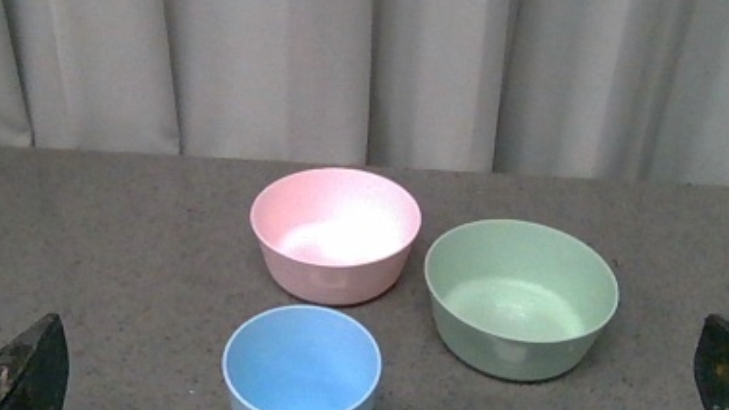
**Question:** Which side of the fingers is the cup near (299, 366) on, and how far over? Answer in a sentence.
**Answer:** The left/right displacement of the cup near (299, 366) relative to the tool tip is 0.011 m left.

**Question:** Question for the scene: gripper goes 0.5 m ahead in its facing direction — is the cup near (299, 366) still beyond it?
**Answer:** Nope

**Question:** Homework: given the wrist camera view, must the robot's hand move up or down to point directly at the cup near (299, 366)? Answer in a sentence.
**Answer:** To point straight at the cup near (299, 366), the robot's hand shifts in its camera picture down.

